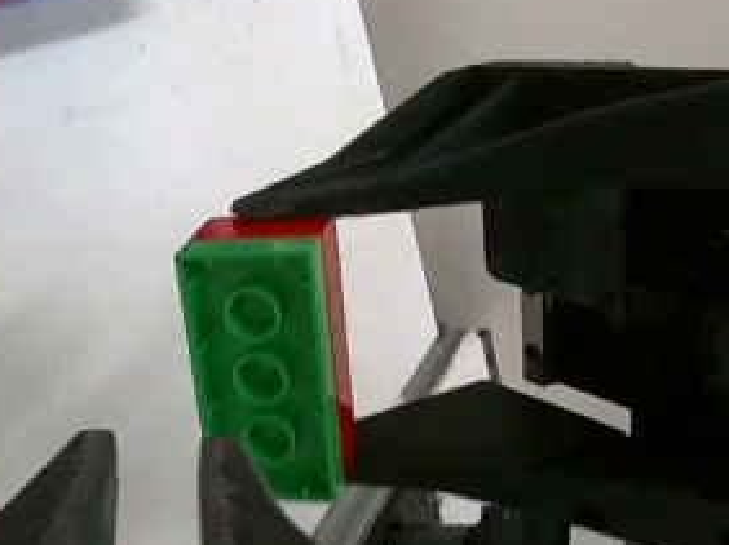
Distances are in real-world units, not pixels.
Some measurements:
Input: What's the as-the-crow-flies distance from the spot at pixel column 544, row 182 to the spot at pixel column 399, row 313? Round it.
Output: 59 cm
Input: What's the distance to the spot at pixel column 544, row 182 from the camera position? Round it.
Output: 23 cm
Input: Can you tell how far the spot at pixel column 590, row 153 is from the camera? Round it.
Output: 23 cm
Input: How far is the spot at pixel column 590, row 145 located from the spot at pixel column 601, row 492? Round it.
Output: 8 cm
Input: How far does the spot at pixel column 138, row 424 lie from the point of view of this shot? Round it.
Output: 48 cm
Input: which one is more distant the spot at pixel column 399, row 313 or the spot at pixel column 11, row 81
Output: the spot at pixel column 399, row 313
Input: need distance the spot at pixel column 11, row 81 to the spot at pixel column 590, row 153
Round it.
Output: 28 cm
